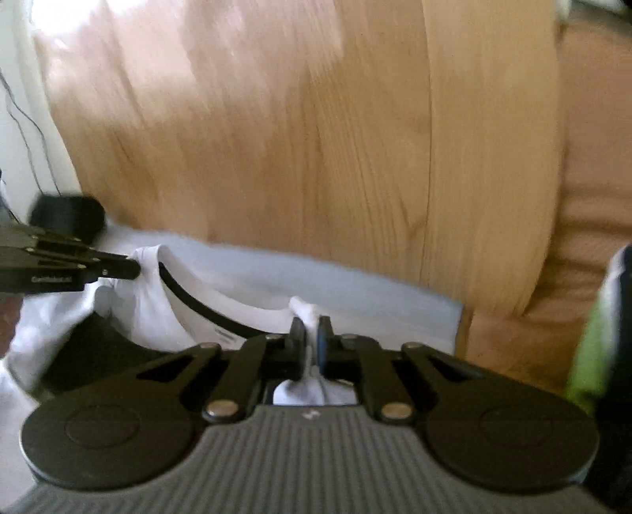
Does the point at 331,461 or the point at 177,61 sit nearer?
the point at 331,461

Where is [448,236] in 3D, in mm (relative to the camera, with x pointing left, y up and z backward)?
(-105, 18, -210)

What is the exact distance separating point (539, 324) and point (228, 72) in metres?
0.33

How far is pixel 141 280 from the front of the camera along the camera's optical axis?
0.703 feet

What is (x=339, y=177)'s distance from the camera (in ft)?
0.77

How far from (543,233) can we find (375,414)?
190 mm

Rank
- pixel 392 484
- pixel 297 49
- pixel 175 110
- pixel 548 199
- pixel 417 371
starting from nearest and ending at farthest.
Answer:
pixel 392 484, pixel 417 371, pixel 548 199, pixel 297 49, pixel 175 110

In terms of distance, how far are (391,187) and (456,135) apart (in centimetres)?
6.7

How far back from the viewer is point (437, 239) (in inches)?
8.51

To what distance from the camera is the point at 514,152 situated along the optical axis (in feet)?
0.48

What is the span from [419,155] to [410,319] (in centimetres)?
12.1

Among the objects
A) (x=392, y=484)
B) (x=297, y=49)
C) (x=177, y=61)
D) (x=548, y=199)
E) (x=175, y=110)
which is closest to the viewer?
(x=392, y=484)

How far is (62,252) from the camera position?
0.16 m

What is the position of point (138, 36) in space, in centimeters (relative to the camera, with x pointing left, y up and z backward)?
(20.0, 25.7, -22.0)

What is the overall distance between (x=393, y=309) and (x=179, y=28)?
0.33 meters

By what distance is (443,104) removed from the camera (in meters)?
0.16

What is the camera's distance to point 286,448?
46 millimetres

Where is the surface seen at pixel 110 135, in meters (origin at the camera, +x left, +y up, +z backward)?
(0.316, 0.195, -0.353)

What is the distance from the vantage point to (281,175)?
26.3 centimetres

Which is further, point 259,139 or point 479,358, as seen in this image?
point 259,139

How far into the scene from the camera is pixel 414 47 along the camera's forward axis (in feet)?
0.47

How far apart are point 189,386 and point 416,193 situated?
197 millimetres

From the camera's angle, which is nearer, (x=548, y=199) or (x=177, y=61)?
(x=548, y=199)
